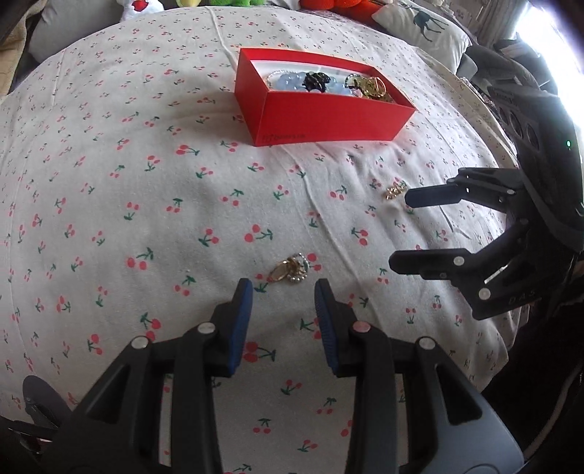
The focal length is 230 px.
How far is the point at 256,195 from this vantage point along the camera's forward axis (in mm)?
155

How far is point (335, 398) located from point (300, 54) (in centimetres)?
30.3

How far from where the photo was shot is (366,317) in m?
0.131

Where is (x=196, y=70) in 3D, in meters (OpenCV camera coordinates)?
(-0.104, -0.193, 0.207)

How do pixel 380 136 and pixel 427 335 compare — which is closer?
pixel 427 335

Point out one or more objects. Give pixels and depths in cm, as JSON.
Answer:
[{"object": "cherry-print bedsheet", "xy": [146, 182], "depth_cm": 13.8}, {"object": "small gold ornament", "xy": [395, 191], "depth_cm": 19.8}]

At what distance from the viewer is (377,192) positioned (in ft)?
0.630

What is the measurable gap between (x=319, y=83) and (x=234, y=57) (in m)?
0.151

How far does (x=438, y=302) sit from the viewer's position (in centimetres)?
14.6

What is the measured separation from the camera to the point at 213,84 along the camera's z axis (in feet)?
0.665

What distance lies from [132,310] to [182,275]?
0.040 metres

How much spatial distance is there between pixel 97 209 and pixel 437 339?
0.913 feet

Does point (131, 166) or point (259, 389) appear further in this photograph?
point (131, 166)

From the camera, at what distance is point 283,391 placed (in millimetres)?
103

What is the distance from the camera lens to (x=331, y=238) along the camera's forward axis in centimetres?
15.7

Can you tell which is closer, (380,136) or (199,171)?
(199,171)

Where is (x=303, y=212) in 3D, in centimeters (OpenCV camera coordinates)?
(1.5, -1.2, 16.1)

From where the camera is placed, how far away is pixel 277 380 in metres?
0.106
